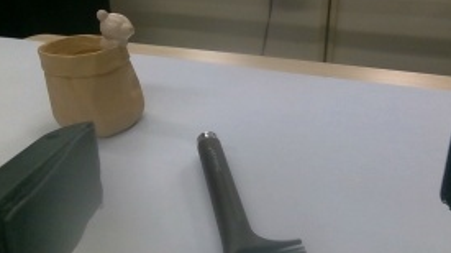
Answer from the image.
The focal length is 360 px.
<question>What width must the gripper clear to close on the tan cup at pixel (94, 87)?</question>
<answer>approx. 7.5 centimetres</answer>
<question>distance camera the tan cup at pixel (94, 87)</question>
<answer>approx. 30.0 centimetres</answer>
